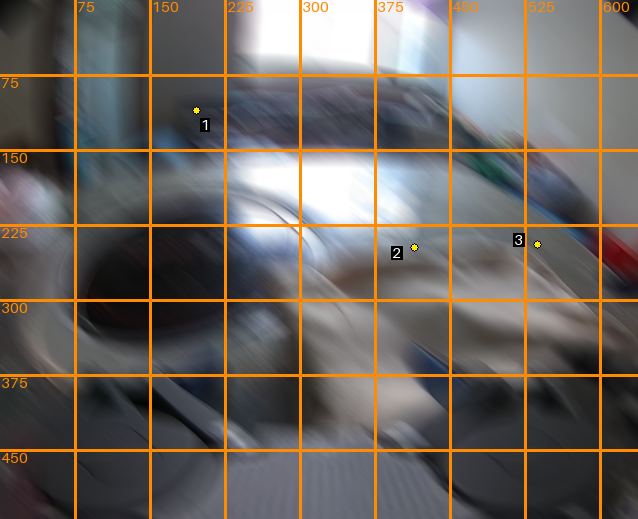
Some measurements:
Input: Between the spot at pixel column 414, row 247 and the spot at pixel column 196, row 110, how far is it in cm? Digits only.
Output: 190.1
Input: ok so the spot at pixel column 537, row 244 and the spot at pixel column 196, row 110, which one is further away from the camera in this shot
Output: spot at pixel column 196, row 110
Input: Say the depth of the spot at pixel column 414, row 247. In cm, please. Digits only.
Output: 27.9
